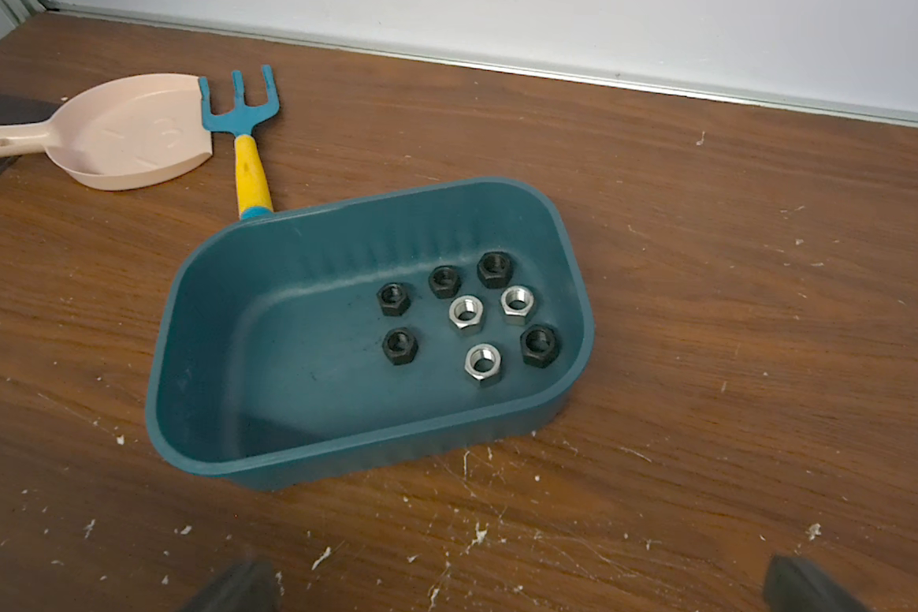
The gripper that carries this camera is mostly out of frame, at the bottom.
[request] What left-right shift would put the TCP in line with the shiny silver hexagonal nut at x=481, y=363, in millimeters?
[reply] left 19 millimeters
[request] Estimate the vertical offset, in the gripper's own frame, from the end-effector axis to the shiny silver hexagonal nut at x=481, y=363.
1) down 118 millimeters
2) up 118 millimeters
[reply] 1
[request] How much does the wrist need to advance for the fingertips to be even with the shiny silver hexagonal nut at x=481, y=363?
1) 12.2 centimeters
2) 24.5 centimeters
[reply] 2
